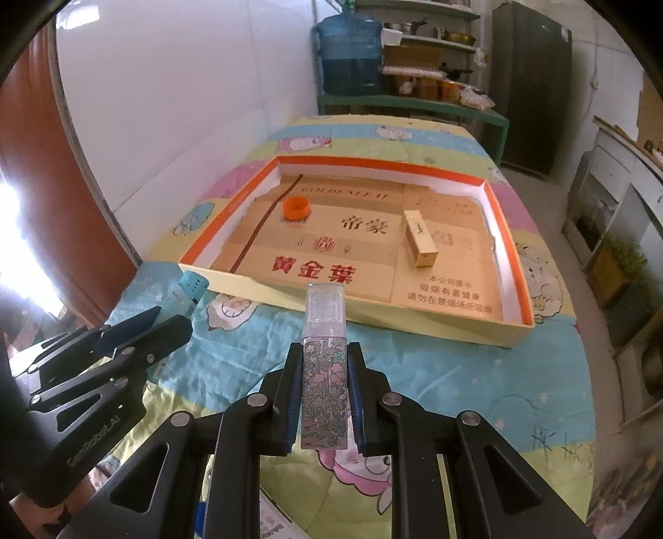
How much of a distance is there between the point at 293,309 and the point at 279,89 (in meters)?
0.65

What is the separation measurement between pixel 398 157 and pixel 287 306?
336 millimetres

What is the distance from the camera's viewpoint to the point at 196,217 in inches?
12.30

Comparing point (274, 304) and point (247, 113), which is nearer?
point (274, 304)

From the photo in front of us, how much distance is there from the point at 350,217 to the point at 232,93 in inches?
14.76

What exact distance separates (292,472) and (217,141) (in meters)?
0.47

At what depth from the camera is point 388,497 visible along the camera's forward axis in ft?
0.36

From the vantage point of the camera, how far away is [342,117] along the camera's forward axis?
1.974ft

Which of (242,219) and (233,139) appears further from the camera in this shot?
(233,139)

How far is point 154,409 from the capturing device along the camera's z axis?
15.0 centimetres

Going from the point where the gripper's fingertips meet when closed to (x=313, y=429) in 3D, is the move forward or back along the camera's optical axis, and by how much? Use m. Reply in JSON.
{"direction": "back", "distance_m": 0.035}

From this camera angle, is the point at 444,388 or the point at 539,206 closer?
the point at 444,388

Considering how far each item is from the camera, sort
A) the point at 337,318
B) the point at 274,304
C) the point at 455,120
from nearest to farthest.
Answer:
the point at 337,318
the point at 274,304
the point at 455,120

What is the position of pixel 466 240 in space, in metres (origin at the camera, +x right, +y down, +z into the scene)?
(0.147, -0.045, 0.239)

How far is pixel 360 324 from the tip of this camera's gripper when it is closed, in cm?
6.4

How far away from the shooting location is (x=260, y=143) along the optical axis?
1.678ft

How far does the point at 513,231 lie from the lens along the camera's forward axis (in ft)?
0.84

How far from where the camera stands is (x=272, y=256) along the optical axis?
24.4 centimetres

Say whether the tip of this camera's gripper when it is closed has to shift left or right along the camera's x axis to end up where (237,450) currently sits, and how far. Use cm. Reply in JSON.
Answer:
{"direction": "left", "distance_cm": 2.4}

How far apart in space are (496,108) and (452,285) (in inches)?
83.06

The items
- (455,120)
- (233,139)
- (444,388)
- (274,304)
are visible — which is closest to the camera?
(444,388)

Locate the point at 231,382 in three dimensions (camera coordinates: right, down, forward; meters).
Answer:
(-0.070, 0.073, 0.167)

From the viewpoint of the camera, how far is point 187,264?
21.5 centimetres

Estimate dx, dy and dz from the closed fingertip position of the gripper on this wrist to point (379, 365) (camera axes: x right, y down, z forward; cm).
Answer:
(3.5, 2.0, 3.8)

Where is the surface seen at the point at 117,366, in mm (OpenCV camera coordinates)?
(-96, 38, 83)

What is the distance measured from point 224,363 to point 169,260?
161mm

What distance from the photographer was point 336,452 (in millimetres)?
133
